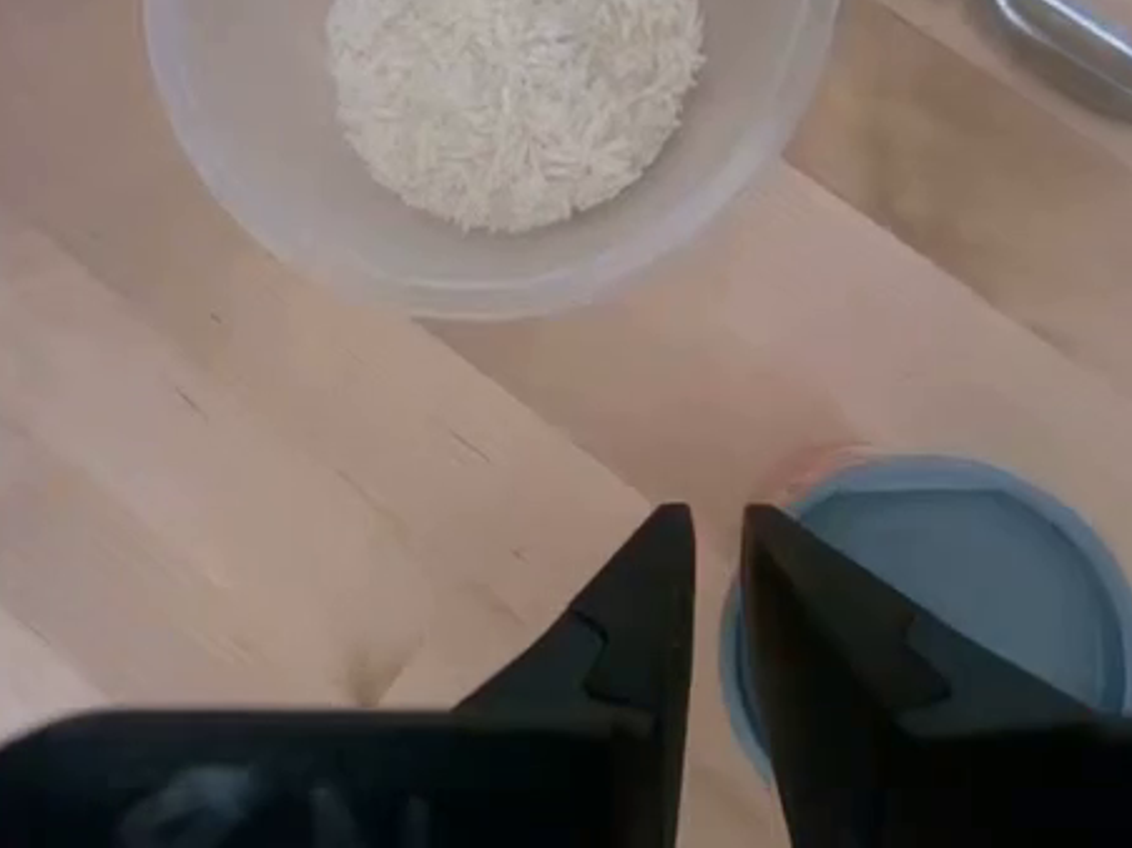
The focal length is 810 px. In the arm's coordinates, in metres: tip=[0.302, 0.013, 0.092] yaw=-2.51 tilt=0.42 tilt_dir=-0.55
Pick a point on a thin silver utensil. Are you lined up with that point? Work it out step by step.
Thin silver utensil: at (1093, 38)
Where the gripper would land: (759, 477)
Error right in the image ~ 0.082 m
Error up in the image ~ 0.111 m
Image right, in the arm's axes = (cos(yaw), sin(yaw)) = (cos(-2.51), sin(-2.51)) = (-0.807, -0.590)
Image up, in the arm's axes = (-sin(yaw), cos(yaw)) = (0.590, -0.807)
Move = error right * image right + error up * image up = 0.082 * (-0.807, -0.590) + 0.111 * (0.590, -0.807) = (-0.001, -0.138) m
Goal = tip + move = (0.302, 0.013) + (-0.001, -0.138) = (0.301, -0.125) m
Distance to move = sqrt((-0.001)**2 + (-0.138)**2) = 0.138 m
Lined up (within 0.02 m)? 0.138 >= 0.02, so no
